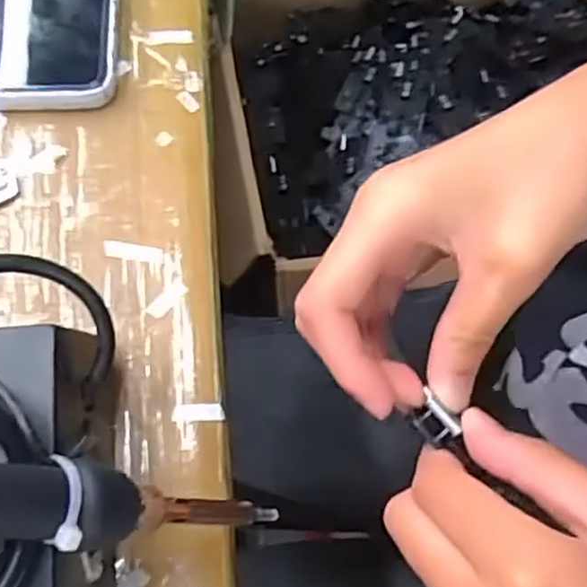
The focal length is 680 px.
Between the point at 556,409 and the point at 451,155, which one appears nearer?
the point at 451,155

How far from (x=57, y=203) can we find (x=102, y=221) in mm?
20

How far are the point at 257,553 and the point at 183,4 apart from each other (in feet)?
1.018

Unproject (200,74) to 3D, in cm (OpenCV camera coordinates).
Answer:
(-4.1, -9.3, 30.0)

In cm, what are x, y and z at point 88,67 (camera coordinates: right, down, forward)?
(-8.5, -9.2, 28.2)

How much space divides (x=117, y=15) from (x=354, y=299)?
6.71 inches

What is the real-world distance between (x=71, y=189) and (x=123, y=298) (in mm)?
52

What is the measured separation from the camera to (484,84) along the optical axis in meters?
0.845

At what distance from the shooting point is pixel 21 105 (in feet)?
0.922

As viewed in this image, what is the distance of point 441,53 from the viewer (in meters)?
0.896

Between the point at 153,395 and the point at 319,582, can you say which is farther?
the point at 319,582

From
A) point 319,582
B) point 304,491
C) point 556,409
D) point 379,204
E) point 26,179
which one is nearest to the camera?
point 379,204

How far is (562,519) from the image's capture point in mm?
197

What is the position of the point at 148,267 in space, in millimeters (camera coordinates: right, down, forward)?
(-57, -10, 263)

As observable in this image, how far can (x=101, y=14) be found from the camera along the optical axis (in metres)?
0.293

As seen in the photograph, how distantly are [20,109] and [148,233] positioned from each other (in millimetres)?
79

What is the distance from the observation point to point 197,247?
0.883 ft

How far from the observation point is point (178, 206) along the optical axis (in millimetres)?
274

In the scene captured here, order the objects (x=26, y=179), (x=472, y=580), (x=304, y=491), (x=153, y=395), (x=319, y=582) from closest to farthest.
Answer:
(x=472, y=580) → (x=153, y=395) → (x=26, y=179) → (x=319, y=582) → (x=304, y=491)

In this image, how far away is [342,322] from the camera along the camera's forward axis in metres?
0.214

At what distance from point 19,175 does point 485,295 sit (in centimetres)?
18.4

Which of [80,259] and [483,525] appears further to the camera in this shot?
[80,259]

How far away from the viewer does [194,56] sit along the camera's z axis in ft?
0.991
